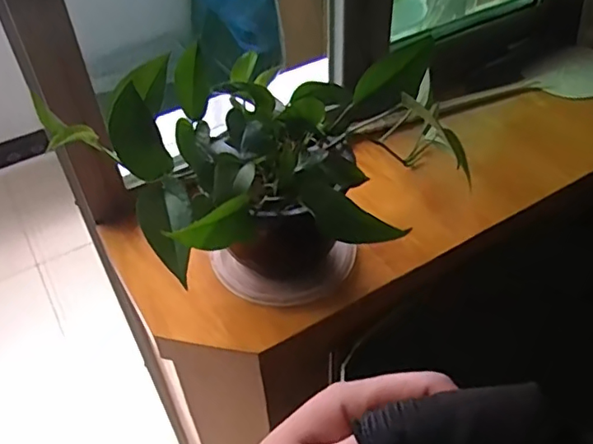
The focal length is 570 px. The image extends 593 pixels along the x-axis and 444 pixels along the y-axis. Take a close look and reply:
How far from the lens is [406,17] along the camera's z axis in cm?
97.1

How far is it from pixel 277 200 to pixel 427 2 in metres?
0.64

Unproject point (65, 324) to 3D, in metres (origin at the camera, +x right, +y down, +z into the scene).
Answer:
(-0.799, 0.355, 1.984)

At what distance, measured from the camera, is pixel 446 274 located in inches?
28.47

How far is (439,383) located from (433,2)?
0.94m

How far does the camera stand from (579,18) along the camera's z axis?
1015mm

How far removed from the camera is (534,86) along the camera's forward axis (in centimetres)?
94.6

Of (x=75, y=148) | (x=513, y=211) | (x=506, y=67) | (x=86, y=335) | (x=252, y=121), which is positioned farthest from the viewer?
(x=86, y=335)

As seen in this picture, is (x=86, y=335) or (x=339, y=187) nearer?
(x=339, y=187)

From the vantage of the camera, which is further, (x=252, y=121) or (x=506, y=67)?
(x=506, y=67)

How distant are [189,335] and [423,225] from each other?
0.32 metres

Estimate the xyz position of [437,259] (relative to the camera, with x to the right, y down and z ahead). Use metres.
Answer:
(0.172, 0.046, 0.697)

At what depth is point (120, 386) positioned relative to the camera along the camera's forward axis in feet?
7.16

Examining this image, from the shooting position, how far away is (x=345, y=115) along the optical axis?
606mm

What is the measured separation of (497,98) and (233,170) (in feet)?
1.82

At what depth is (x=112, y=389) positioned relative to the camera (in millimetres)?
2172

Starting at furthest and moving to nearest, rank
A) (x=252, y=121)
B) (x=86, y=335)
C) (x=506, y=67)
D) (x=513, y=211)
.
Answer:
(x=86, y=335) > (x=506, y=67) > (x=513, y=211) > (x=252, y=121)

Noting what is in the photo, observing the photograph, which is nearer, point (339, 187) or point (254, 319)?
point (339, 187)

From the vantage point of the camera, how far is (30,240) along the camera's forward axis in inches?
74.26

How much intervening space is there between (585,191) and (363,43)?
0.37 meters

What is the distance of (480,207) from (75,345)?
1705mm

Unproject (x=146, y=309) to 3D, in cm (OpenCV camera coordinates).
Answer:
(-17.1, 10.0, 65.1)

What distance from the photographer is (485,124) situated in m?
0.86
